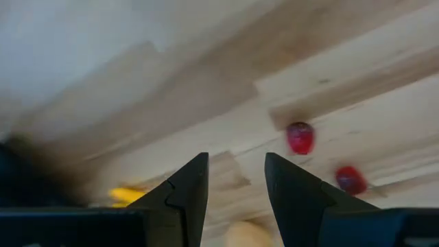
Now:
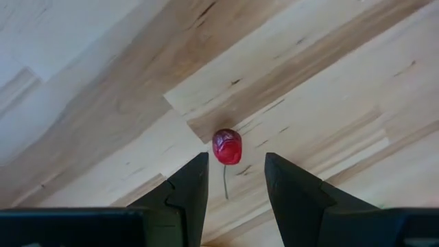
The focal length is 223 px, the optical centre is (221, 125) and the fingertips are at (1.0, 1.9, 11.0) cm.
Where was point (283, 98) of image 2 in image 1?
[363, 103]
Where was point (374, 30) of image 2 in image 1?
out of view
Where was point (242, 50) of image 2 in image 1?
[340, 53]
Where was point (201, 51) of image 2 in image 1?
[302, 48]
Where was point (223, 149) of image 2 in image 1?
[299, 140]
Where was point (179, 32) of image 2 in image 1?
[287, 28]
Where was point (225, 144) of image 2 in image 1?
[302, 135]
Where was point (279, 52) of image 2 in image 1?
[378, 59]
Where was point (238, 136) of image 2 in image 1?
[312, 130]
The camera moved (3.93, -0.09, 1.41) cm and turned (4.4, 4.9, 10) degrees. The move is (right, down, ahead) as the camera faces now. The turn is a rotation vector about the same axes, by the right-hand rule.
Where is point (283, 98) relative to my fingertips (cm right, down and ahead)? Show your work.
Match in image 1: (363, 103)
Lens distortion: small
Without the rotation = (363, 103) rotated by (-4.4, -4.9, -10) degrees = (332, 99)
Disparity in x = 332 − 283 = 49 px
Pixels from centre = 332 − 221 = 111 px
Depth = (focal length × move right − pixels from centre × move ahead) / disparity = (223 × 3.93 − 111 × 1.41) / 49 = (876.39 − 156.51) / 49 = 719.88 / 49 = 14.7 cm
Right of the camera = (x − centre x) × depth / focal length = (283 − 221) × 14.7 / 223 = 4.1 cm
Down from the camera = (y − centre y) × depth / focal length = (98 − 125) × 14.7 / 223 = -1.8 cm
From the fingertips = (right, down, depth) − fingertips = (4.1, -1.8, 14.7) − (1.0, 1.9, 11.0) = (3.1, -3.7, 3.7) cm
Would the fingertips close on that exact spot? no
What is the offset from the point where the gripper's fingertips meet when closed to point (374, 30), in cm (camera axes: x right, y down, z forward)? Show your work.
Match in image 1: out of view, so can't triangulate
Depth ≈ 12.6 cm
Right of the camera ≈ 8.8 cm
Down from the camera ≈ -5.5 cm
From the fingertips = (right, down, depth) − fingertips = (8.8, -5.5, 12.6) − (1.0, 1.9, 11.0) = (7.8, -7.4, 1.6) cm
Would the fingertips close on that exact spot? no
